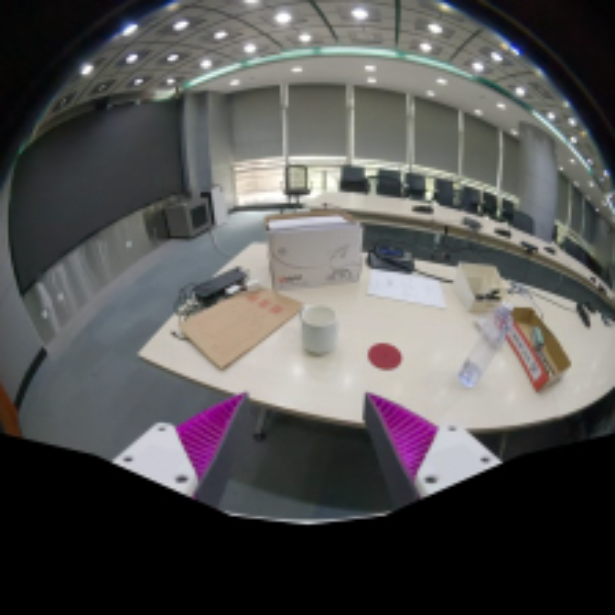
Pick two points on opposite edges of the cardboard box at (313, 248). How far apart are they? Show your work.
Real size ≈ 30.9 cm
Edge pixels: (271, 253), (361, 243)
Size in pixels = √((361 − 271)² + (253 − 243)²) = 91 px
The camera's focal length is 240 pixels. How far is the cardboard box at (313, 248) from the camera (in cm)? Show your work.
Distance = focal length × real size / size in pixels = 240 × 30.9 / 91 = 81.5 cm
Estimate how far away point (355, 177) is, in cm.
424.2
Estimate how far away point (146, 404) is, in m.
1.164
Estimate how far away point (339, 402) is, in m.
0.487
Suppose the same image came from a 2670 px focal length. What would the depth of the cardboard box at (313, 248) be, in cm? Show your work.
Distance = focal length × real size / size in pixels = 2670 × 30.9 / 91 = 906.6 cm
